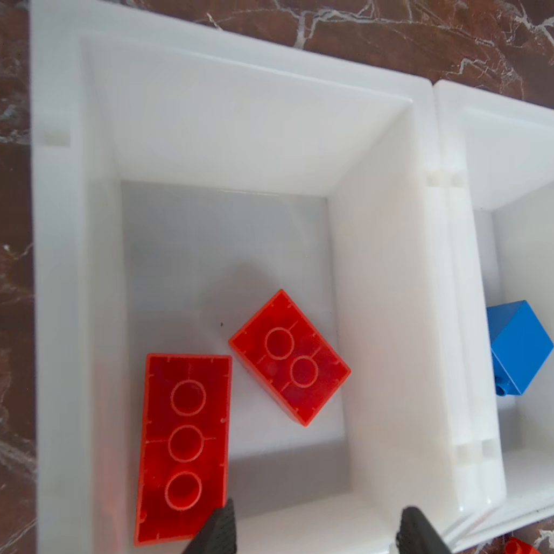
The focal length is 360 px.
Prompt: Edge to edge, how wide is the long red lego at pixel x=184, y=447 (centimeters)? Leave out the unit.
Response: 3.1

